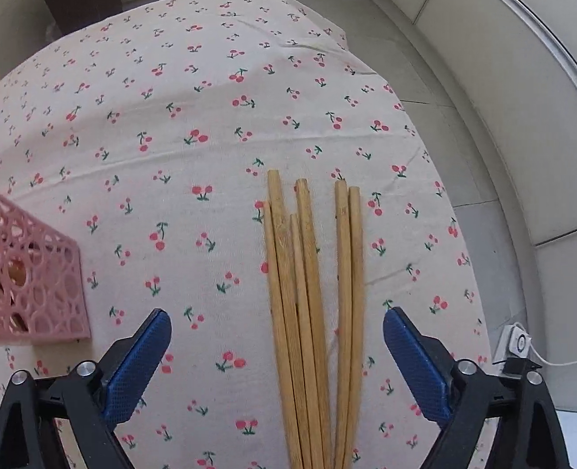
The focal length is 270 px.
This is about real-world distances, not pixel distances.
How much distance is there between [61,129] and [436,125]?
2.441 ft

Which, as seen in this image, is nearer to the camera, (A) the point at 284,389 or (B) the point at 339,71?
(A) the point at 284,389

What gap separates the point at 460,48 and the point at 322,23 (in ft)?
1.647

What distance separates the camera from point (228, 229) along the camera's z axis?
17.0 cm

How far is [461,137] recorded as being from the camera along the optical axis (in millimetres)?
598

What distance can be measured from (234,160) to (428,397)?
0.577 ft

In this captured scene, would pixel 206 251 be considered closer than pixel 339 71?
Yes

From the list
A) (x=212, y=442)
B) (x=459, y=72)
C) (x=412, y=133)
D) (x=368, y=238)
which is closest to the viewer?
(x=212, y=442)

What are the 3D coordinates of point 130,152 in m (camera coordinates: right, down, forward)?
(-0.117, -0.062, 0.173)

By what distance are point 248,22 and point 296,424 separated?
35.6cm

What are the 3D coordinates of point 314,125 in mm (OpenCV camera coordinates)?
(21, -85, 202)

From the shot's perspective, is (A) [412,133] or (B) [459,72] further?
(B) [459,72]

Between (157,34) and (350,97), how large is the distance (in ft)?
0.698

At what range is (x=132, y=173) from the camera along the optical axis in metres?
0.169

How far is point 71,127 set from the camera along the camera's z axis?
0.540 ft

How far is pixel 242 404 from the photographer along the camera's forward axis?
14.1 centimetres

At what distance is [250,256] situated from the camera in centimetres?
16.7

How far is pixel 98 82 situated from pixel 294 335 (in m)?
0.274

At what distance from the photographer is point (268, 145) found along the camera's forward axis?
0.624 feet

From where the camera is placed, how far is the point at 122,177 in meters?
0.168

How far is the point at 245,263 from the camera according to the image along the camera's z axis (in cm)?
16.6

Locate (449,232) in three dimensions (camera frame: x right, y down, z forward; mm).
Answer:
(132, -2, 196)

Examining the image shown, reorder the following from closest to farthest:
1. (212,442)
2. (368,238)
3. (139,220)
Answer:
(212,442) < (139,220) < (368,238)
